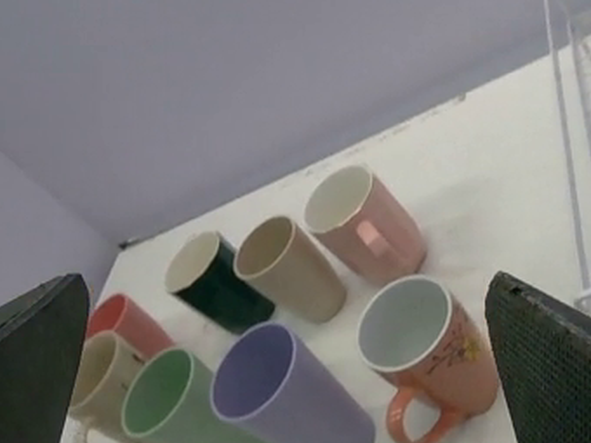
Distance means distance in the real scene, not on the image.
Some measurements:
Input: Tell me how far it is between the point at x=75, y=141 and the point at x=13, y=112.
Output: 10 cm
Input: The point at x=478, y=186: less than 150 cm from camera? (yes/no)
Output: yes
Input: How long would a straight line from the point at x=576, y=325 to the point at x=282, y=124 be?
Output: 86 cm
Input: Give me the range from the camera to the point at x=282, y=124.
Output: 95 cm
Input: How far does the camera sit from the point at x=13, y=112?
Output: 102 cm
Input: what is distance of the point at x=576, y=325 to the camera
Output: 11 cm
Input: How much is the distance from the point at x=65, y=193 to the point at x=414, y=332?
Output: 78 cm
Input: Nearer to camera: the point at x=414, y=332, or the point at x=65, y=193?
Output: the point at x=414, y=332
